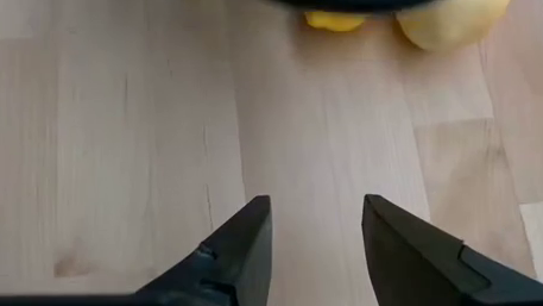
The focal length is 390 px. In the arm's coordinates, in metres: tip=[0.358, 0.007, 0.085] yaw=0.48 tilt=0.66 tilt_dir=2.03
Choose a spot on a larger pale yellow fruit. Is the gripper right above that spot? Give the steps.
Larger pale yellow fruit: at (450, 23)
Where the gripper would land: (296, 237)
Error right in the picture ≈ 0.073 m
Error up in the picture ≈ 0.097 m
Picture right, in the arm's axes = (cos(yaw), sin(yaw)) = (cos(0.48), sin(0.48)) = (0.887, 0.462)
Picture up, in the arm's axes = (-sin(yaw), cos(yaw)) = (-0.462, 0.887)
Move = error right × picture right + error up × picture up = 0.073 × (0.887, 0.462) + 0.097 × (-0.462, 0.887) = (0.020, 0.120) m
Goal = tip + move = (0.358, 0.007) + (0.020, 0.120) = (0.378, 0.127) m
Length of the move = √(0.020² + 0.120²) = 0.122 m
Lined up (within 0.02 m)? 0.122 ≥ 0.02, so no
